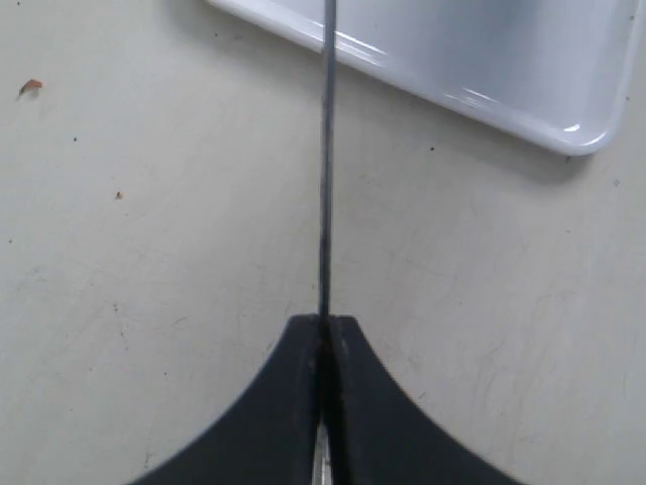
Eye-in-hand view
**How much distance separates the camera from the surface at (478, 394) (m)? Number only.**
0.263

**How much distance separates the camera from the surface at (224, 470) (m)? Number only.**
0.060

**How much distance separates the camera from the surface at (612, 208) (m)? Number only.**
0.291

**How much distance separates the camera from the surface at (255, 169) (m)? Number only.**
0.258

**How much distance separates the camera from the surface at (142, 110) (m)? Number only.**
0.252

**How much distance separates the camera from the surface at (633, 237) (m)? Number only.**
0.291

